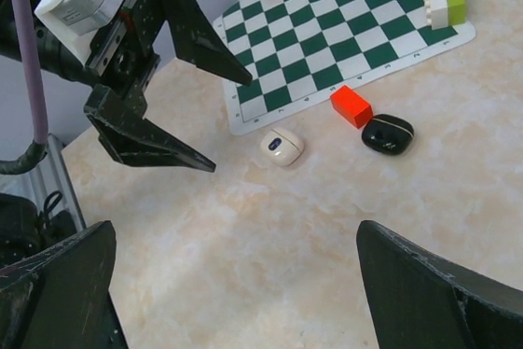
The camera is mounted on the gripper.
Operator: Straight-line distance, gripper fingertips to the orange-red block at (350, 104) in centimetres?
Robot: About 37.3 centimetres
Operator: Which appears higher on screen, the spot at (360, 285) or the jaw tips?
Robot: The jaw tips
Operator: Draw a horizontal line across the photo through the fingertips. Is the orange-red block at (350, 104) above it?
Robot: Yes
